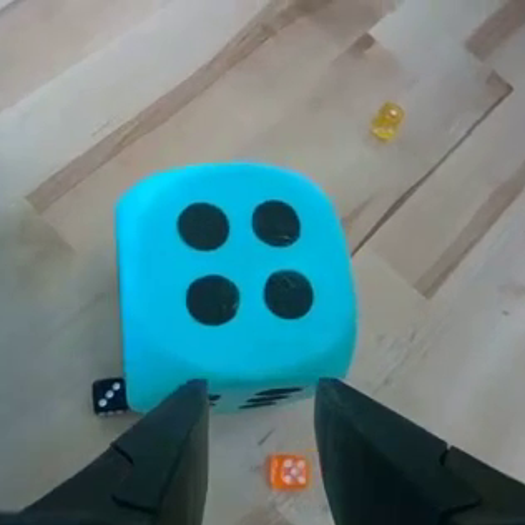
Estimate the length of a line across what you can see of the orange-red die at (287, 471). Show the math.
Actual span: about 1.8 cm
Endpoints: (268, 471), (309, 471)
Apparent span = 309 - 268 = 41 px
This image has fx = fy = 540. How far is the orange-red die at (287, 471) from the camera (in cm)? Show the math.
Distance from the camera = focal length * actual span / apparent span = 540 * 1.8 / 41 = 23.7 cm
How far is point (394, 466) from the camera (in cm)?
7.1
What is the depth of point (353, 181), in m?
0.289
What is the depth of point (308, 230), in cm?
18.4
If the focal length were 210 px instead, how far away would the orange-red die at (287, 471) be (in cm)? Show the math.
Distance from the camera = focal length * actual span / apparent span = 210 * 1.8 / 41 = 9.2 cm
